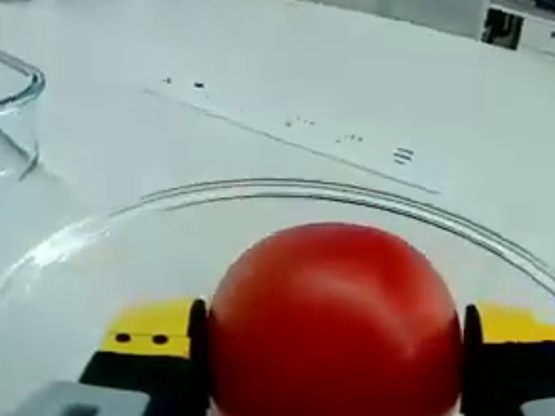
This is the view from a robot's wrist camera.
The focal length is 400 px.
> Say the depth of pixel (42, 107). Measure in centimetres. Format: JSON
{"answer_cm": 29.8}
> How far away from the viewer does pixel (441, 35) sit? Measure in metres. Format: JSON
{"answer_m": 0.679}
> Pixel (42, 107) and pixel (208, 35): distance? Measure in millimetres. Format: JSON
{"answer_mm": 291}
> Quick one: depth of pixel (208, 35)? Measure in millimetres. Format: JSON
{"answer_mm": 516}
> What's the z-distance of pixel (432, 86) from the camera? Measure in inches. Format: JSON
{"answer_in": 16.8}
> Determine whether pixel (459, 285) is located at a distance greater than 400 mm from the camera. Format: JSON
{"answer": false}
